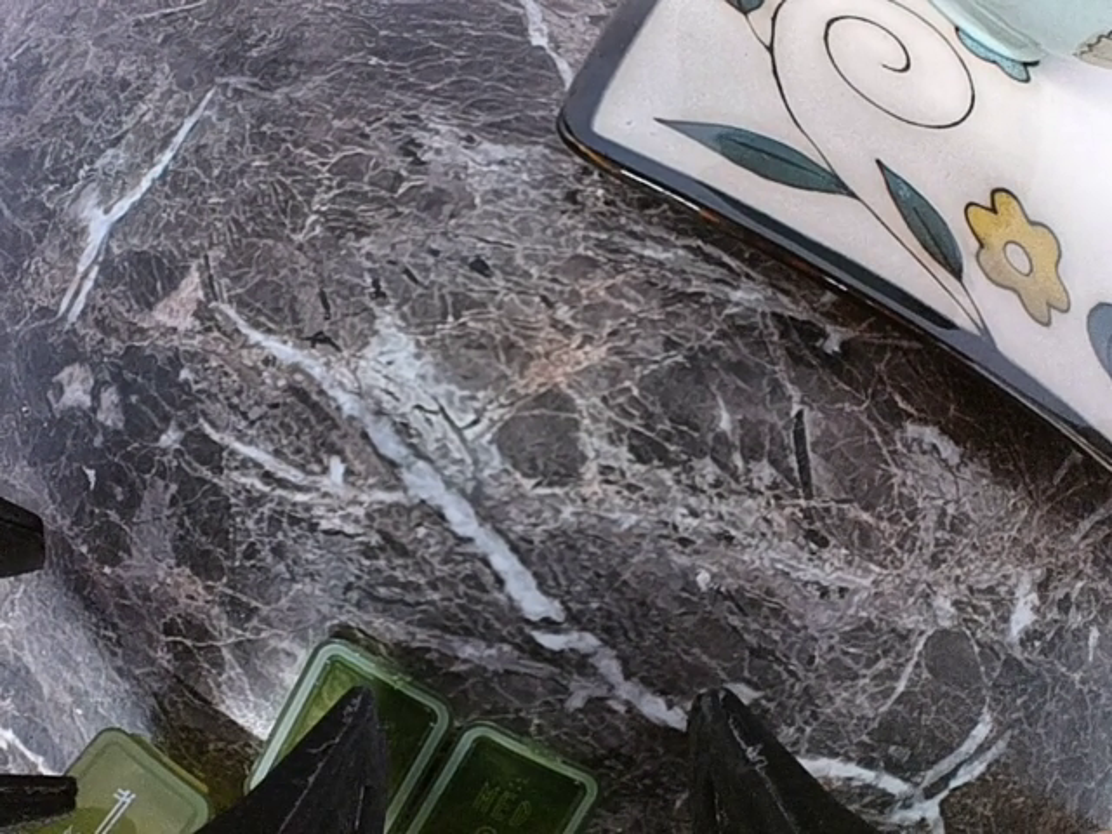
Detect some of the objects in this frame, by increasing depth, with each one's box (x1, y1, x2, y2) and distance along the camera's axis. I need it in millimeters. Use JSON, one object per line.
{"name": "green plastic container", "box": [35, 730, 210, 834], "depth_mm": 76}
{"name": "green plastic container", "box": [408, 725, 598, 834], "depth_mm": 96}
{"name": "green plastic container", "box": [248, 641, 452, 831], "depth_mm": 98}
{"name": "white floral tray", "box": [561, 0, 1112, 462], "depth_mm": 103}

